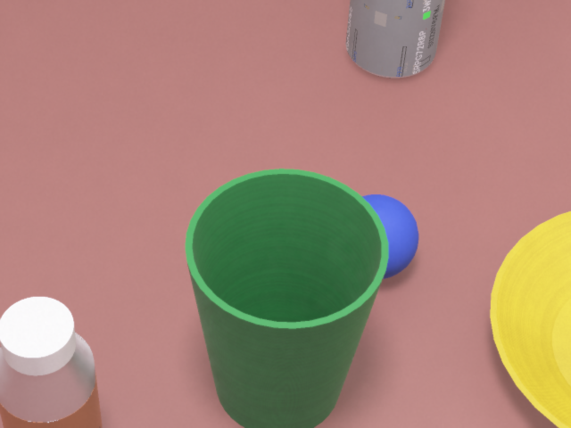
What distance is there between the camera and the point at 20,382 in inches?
21.74

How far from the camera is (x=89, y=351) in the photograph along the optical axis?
57.3 cm

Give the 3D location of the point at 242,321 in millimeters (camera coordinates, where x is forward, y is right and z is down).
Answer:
(543, -17, 43)

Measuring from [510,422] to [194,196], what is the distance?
205 millimetres

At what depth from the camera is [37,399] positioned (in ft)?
1.819

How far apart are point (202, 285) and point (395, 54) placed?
261 millimetres

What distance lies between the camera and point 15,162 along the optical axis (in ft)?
2.397

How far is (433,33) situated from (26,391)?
0.332m

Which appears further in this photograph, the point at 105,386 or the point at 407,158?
the point at 407,158

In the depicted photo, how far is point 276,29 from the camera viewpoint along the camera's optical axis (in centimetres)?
80.6

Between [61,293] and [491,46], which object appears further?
[491,46]

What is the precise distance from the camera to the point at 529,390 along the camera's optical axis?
62.2 centimetres

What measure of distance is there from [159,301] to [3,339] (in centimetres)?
14.1

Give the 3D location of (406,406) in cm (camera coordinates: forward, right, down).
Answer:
(64.2, 5.7, 9.1)

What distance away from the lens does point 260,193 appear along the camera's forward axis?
59.8 centimetres

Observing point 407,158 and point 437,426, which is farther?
point 407,158

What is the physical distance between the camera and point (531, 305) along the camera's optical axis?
66.9cm

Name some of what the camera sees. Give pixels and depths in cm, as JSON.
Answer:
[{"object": "cup", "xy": [284, 275], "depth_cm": 63.5}]
